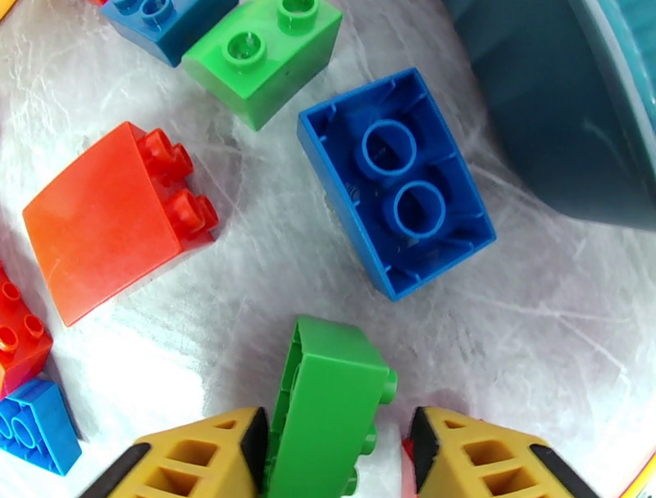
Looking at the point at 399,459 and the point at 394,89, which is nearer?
the point at 394,89

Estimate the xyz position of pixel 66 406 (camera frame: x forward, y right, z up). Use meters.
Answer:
(0.089, -0.104, -0.060)

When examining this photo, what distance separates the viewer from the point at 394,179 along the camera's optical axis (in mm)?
80

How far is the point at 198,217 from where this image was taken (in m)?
0.068

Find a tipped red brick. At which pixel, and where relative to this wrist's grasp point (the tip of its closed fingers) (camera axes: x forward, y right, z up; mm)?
(107,217), offset (-30, -50, 56)

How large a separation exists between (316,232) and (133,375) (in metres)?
0.076

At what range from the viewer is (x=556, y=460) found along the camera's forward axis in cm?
5.3

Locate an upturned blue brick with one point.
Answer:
(398,180)

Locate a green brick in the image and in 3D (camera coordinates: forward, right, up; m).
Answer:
(328, 409), at (0.069, -0.002, -0.034)

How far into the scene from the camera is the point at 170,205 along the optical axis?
6.4 centimetres

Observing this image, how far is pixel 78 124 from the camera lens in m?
0.083

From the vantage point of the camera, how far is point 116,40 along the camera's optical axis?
0.269 ft

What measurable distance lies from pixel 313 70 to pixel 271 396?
97 millimetres

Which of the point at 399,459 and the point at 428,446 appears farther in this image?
the point at 399,459

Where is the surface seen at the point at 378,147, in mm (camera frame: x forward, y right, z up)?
(86, 11, 27)

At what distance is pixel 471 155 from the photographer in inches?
4.02

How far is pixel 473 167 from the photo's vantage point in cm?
10.3

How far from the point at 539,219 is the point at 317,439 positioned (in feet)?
0.333

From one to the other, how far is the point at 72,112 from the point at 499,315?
163mm

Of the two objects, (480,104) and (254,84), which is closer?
(254,84)
